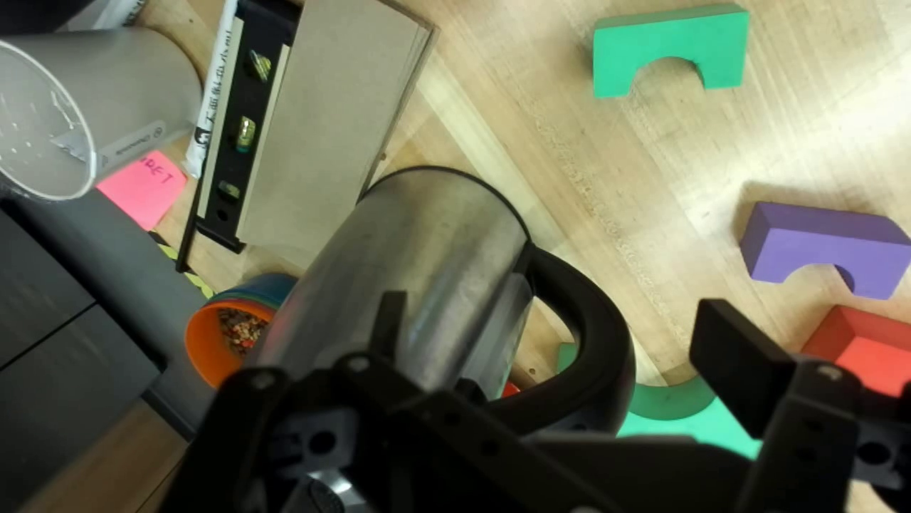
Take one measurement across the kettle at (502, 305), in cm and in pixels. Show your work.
Real size ≈ 18.7 cm
Endpoints: (315, 259), (630, 337)
Size in pixels = √((630 − 315)² + (337 − 259)²) = 325 px
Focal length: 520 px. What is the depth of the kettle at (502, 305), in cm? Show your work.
Distance from the camera = focal length × real size ÷ size in pixels = 520 × 18.7 ÷ 325 = 29.9 cm
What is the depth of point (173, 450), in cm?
244.6
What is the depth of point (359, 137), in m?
0.37
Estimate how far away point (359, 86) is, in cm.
35.4
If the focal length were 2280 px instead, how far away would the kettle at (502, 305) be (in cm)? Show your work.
Distance from the camera = focal length × real size ÷ size in pixels = 2280 × 18.7 ÷ 325 = 131.2 cm
